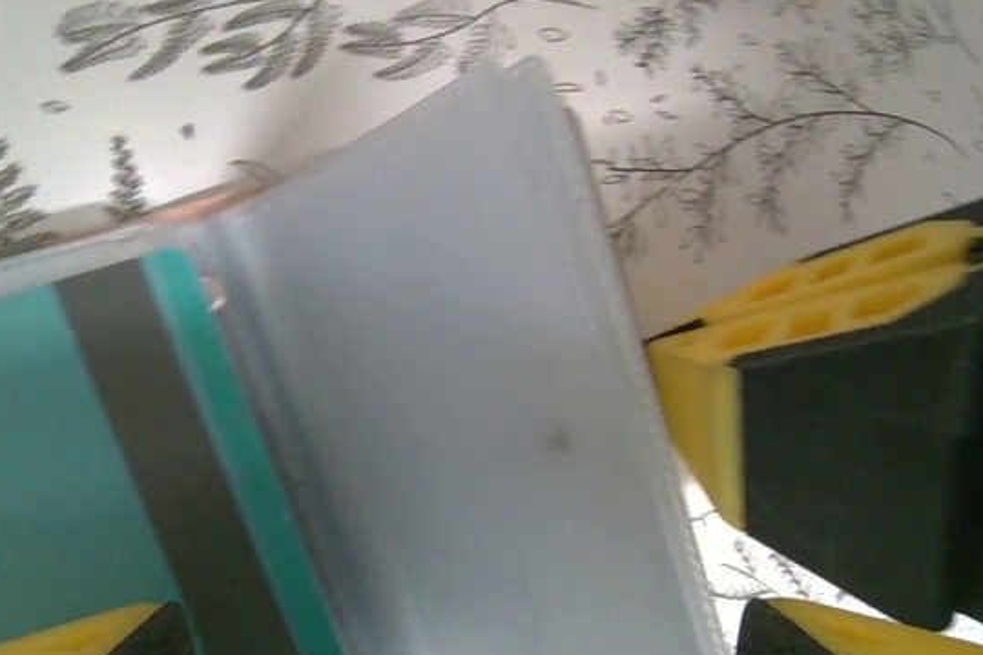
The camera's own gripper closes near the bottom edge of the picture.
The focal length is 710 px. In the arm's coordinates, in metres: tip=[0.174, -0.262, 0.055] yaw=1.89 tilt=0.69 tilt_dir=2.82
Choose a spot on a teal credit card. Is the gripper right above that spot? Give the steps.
Teal credit card: pixel (66, 460)
Going straight down, the gripper lands at: (375, 586)
Offset right in the picture ≈ -0.049 m
Offset up in the picture ≈ 0.024 m
Picture right, in the arm's axes = (cos(yaw), sin(yaw)) = (cos(1.89), sin(1.89)) = (-0.314, 0.949)
Picture up, in the arm's axes = (-sin(yaw), cos(yaw)) = (-0.949, -0.314)
Move = offset right × picture right + offset up × picture up = -0.049 × (-0.314, 0.949) + 0.024 × (-0.949, -0.314) = (-0.007, -0.054) m
New position = tip + move = (0.174, -0.262) + (-0.007, -0.054) = (0.167, -0.316) m
Length of the move = √((-0.007)² + (-0.054)²) = 0.054 m
Lined up (within 0.02 m)? 0.054 ≥ 0.02, so no
